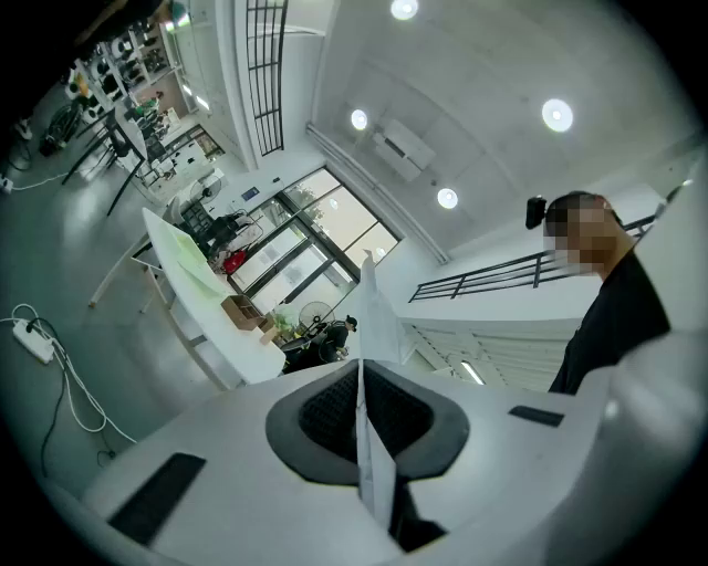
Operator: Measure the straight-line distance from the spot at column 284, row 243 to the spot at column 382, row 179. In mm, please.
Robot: About 3424 mm apart.
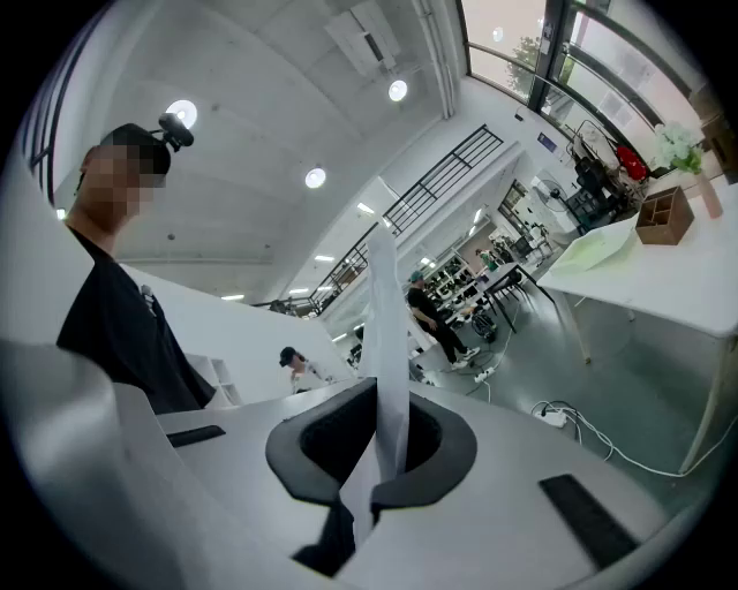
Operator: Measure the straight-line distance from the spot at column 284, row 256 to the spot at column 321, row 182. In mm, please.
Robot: About 3373 mm apart.
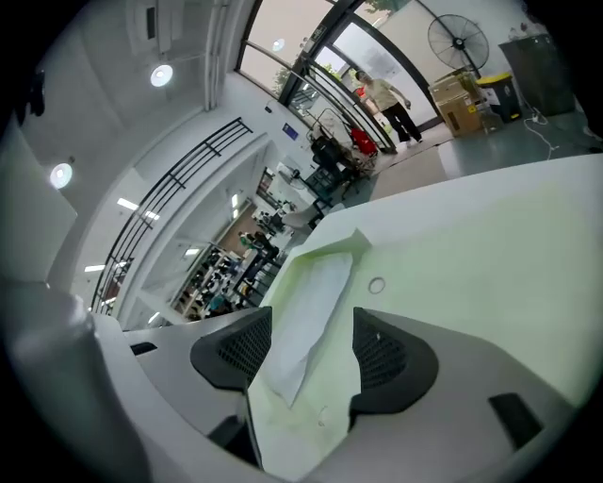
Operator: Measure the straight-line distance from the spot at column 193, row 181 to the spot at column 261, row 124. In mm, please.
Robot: About 2433 mm apart.
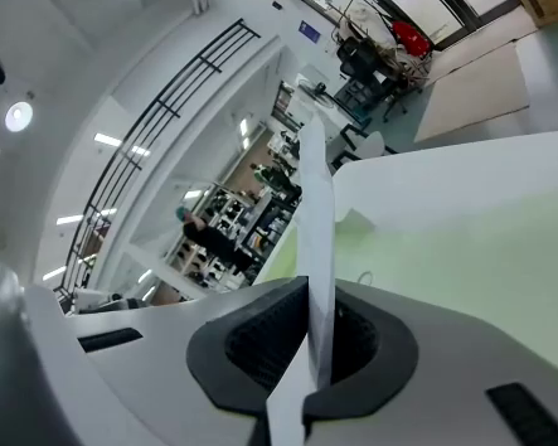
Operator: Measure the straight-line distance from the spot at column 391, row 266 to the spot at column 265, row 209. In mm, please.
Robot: About 1674 mm apart.
